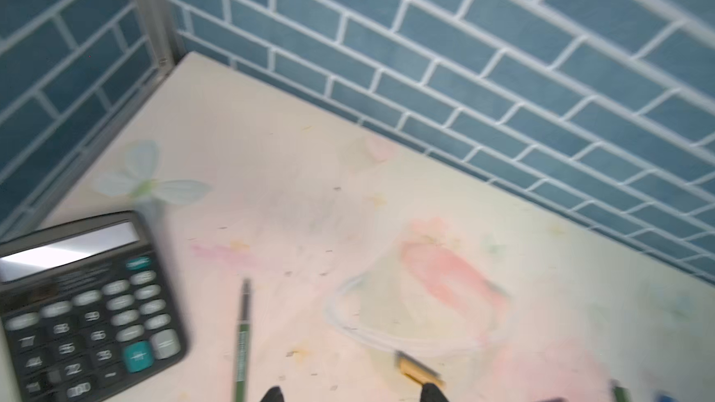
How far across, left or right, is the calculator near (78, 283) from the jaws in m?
0.243 left
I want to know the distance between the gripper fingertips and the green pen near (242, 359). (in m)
0.225
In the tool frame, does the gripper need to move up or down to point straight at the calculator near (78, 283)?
down
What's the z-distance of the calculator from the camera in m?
0.248
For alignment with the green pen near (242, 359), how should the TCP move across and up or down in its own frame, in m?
0.107 left; 0.140 down
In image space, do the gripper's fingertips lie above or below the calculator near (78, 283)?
below
